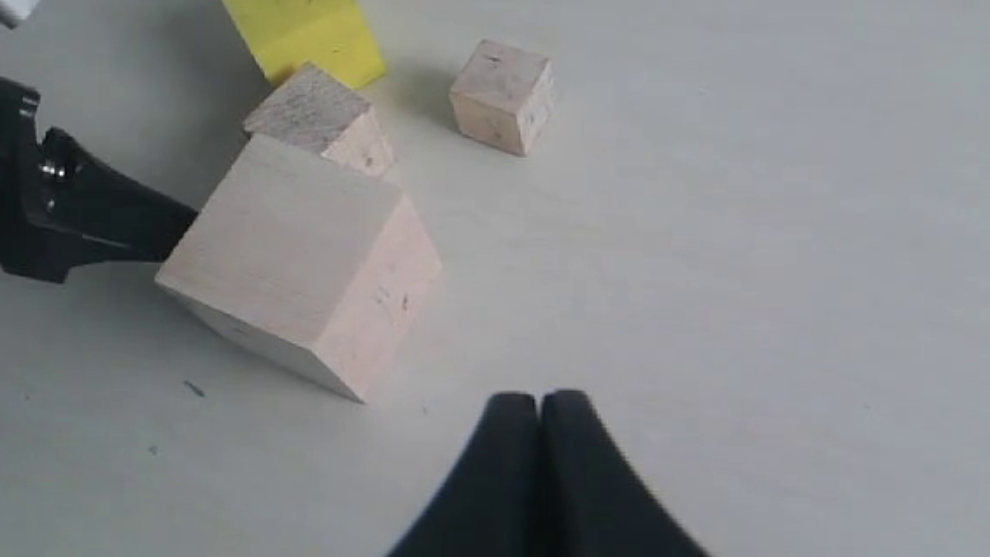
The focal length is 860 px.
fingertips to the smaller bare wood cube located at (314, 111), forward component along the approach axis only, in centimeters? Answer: 31.8 cm
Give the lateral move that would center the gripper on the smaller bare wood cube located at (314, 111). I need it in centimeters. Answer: left by 10.3 cm
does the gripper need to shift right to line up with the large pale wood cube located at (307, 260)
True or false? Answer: false
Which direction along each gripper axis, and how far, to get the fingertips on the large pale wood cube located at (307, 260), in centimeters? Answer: left by 9.0 cm; down by 6.7 cm; forward by 22.9 cm
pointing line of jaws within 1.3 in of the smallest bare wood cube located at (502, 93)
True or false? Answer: true
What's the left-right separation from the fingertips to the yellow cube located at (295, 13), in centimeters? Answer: left by 11.9 cm
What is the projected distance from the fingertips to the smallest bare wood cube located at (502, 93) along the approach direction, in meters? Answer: 0.332 m
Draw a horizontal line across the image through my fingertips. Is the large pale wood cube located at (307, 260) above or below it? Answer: above
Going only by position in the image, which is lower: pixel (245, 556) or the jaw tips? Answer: pixel (245, 556)
